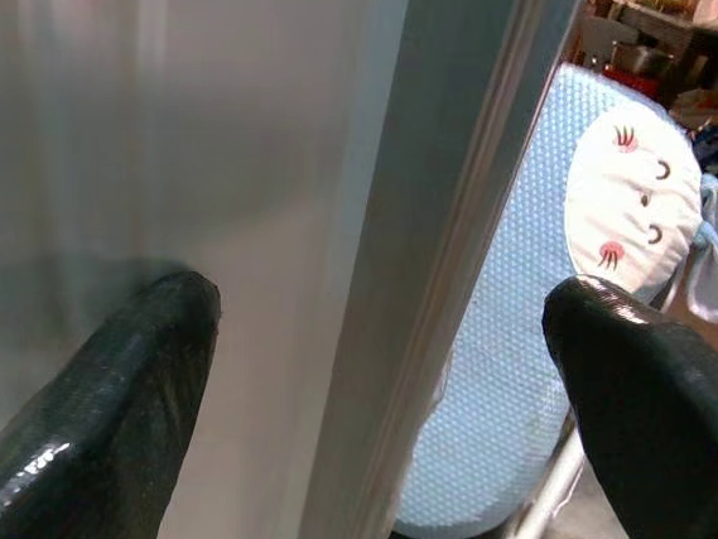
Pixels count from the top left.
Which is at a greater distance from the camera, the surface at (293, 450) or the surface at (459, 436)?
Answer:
The surface at (459, 436).
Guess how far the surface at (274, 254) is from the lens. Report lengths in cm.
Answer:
10.2 cm.
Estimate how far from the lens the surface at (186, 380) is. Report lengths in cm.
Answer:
8.0 cm.
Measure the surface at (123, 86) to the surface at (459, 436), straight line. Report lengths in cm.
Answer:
42.6 cm.
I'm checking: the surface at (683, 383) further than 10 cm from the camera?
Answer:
No.
